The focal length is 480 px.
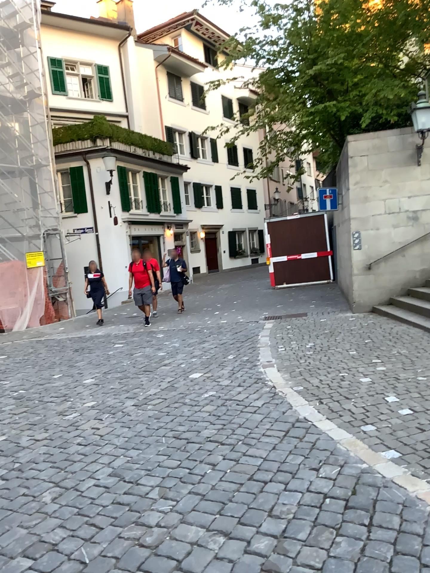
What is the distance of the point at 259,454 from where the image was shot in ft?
10.8

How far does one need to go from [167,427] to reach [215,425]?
0.39 metres

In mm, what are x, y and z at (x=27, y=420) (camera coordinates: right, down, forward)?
(-1730, 1300, 4402)

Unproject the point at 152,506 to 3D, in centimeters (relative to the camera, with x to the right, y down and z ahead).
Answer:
(-35, 129, 273)

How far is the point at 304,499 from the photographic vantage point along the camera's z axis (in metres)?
2.65

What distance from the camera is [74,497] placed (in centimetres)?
290

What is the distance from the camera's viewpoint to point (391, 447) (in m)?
3.20

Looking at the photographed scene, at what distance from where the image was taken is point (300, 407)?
13.7ft

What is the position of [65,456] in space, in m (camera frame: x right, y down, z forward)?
(-1.10, 1.30, 3.52)

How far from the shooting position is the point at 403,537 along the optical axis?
2256mm

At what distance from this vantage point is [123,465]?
3291 mm

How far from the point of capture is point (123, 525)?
100 inches

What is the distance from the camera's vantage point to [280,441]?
11.5 feet

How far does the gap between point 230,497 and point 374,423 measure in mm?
1451
